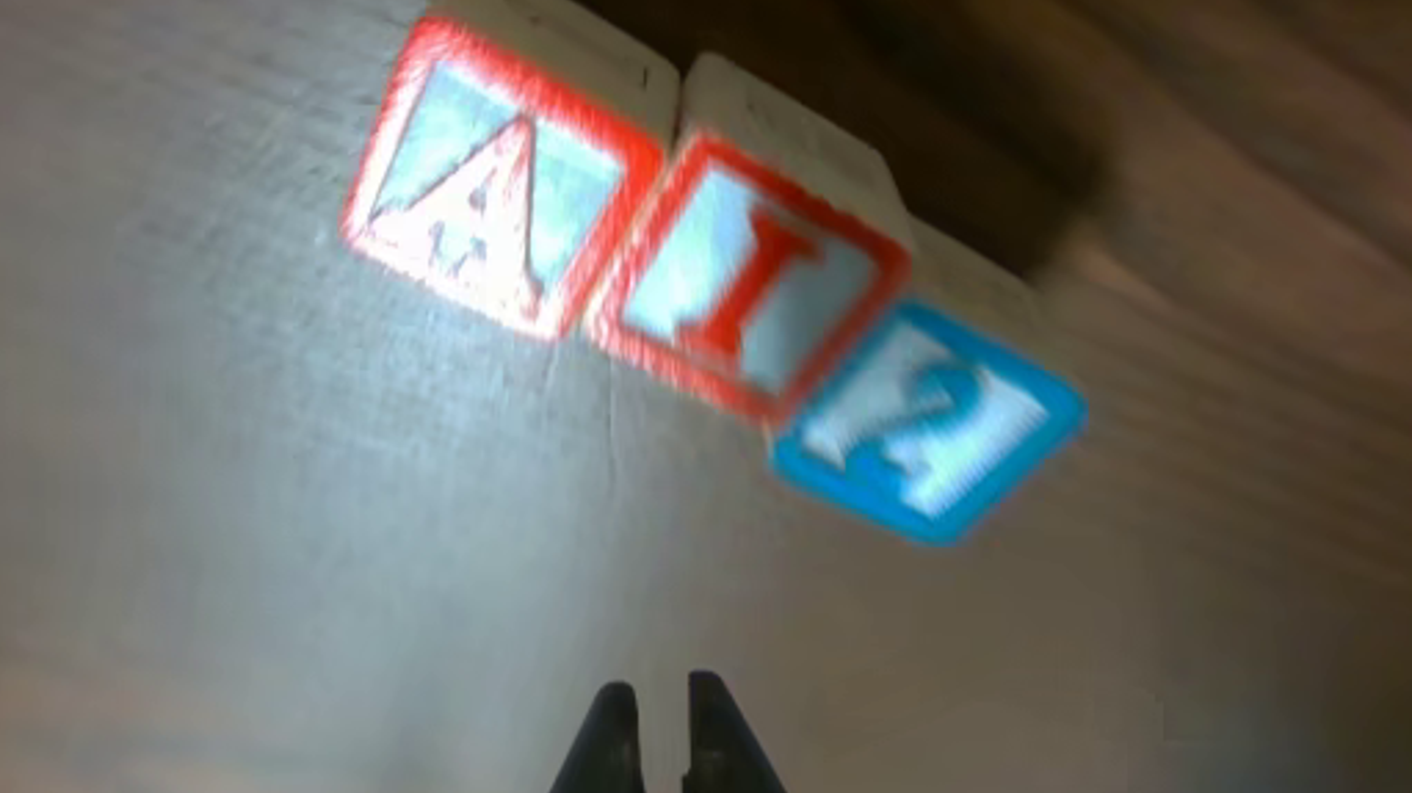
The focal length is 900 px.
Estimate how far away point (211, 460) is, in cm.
16.8
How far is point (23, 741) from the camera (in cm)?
23.5
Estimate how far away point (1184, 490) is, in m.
0.154
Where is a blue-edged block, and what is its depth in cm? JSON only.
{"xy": [938, 415], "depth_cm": 11.1}
